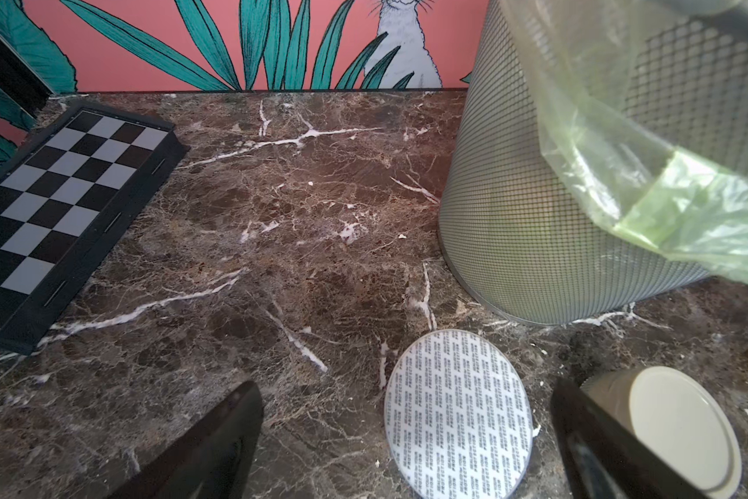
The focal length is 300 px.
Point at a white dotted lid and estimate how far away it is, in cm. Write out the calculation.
Pixel: (458, 415)
Opposite edges: (384, 414), (531, 414)
Size in pixels = 531 - 384 = 147 px
Physical size ~ 8.2 cm
Distance = focal length * physical size / size in pixels = 300 * 8.2 / 147 = 16.7 cm
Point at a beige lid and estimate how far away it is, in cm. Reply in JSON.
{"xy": [680, 423], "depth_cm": 21.4}
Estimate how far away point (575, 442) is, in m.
0.08
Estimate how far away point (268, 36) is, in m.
0.43
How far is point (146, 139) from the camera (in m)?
0.34
